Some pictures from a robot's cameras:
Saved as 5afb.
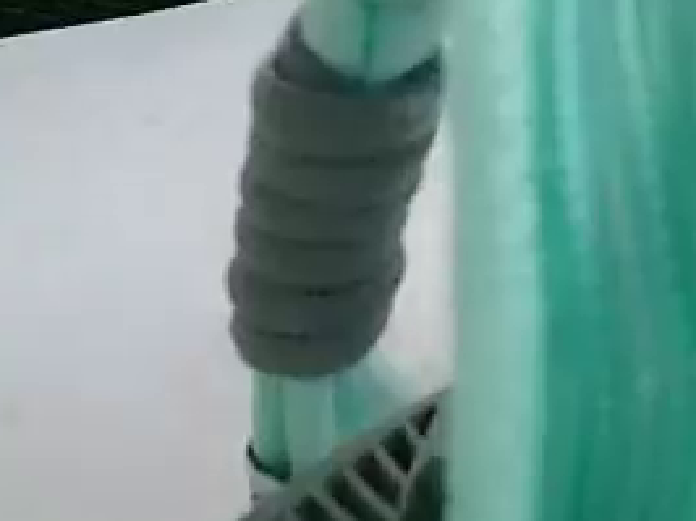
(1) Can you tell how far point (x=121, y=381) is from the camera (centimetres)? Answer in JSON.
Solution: {"value_cm": 33.8}
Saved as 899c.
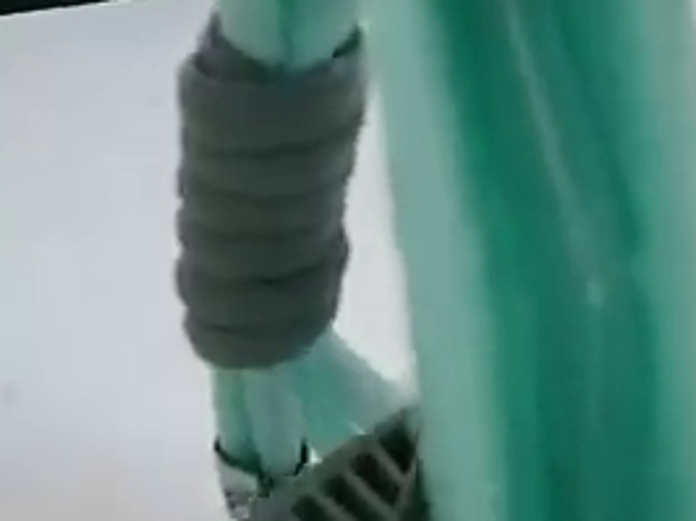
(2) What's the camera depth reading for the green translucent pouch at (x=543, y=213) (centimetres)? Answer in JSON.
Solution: {"value_cm": 10.1}
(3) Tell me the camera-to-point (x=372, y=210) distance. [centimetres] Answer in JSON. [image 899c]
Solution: {"value_cm": 36.7}
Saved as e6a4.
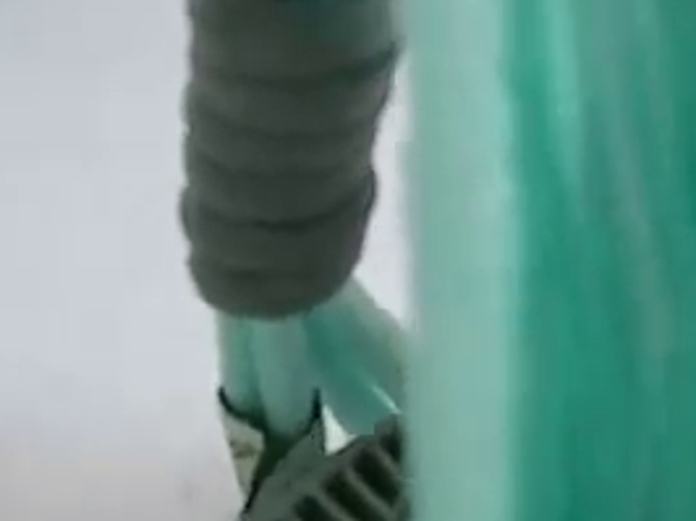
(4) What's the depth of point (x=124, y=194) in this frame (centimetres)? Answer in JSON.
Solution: {"value_cm": 35.8}
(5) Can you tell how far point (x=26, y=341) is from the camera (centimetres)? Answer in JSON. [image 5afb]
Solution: {"value_cm": 35.7}
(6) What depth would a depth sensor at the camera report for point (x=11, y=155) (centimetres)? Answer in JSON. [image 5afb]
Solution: {"value_cm": 42.6}
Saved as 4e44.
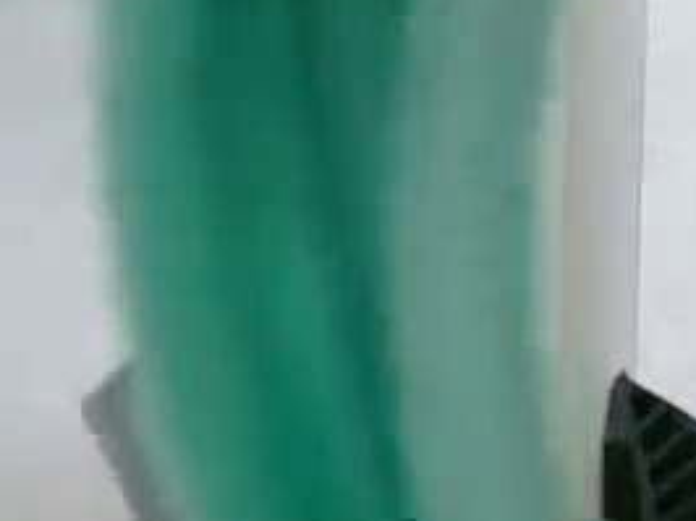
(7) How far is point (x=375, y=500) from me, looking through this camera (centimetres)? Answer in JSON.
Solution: {"value_cm": 8.1}
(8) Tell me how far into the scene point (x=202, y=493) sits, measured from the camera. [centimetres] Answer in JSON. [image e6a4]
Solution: {"value_cm": 28.1}
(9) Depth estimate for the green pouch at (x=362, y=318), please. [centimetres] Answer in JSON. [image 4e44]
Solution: {"value_cm": 8.0}
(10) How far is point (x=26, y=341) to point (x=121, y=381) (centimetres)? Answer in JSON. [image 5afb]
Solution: {"value_cm": 3.6}
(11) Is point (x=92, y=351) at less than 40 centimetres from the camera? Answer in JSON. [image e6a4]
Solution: {"value": true}
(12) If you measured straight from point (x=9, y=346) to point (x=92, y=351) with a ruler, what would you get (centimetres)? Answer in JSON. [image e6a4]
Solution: {"value_cm": 2.3}
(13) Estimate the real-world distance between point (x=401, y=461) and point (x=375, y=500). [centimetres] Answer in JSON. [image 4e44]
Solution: {"value_cm": 0.3}
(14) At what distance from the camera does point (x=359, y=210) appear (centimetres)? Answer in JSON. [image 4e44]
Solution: {"value_cm": 8.0}
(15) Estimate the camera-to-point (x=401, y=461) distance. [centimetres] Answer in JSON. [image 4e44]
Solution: {"value_cm": 8.1}
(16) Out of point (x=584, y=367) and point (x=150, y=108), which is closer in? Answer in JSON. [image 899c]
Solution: {"value": "point (x=584, y=367)"}
